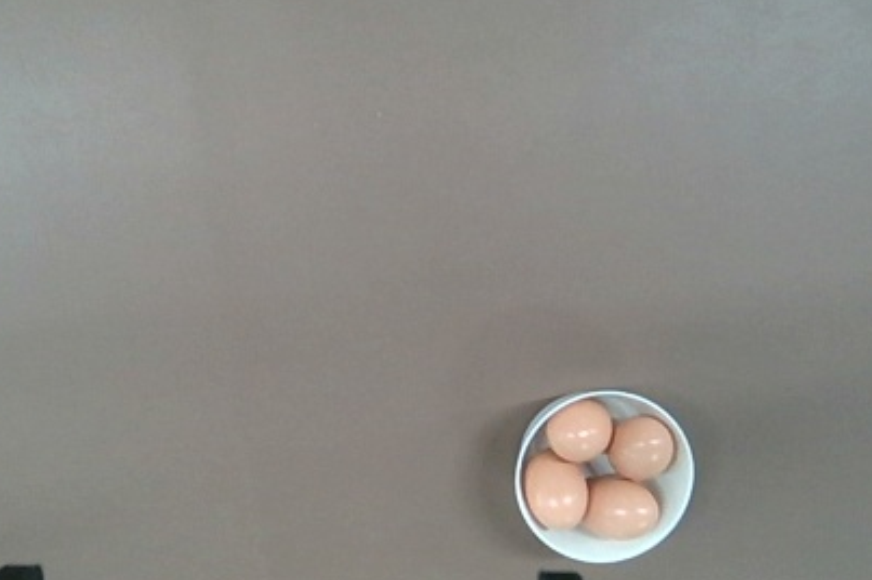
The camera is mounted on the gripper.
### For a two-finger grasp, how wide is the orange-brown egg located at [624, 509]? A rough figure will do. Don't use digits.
Forty-five millimetres.

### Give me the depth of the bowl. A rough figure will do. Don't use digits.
Five hundred sixty-two millimetres.

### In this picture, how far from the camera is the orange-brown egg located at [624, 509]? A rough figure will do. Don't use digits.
Five hundred fifty-four millimetres.

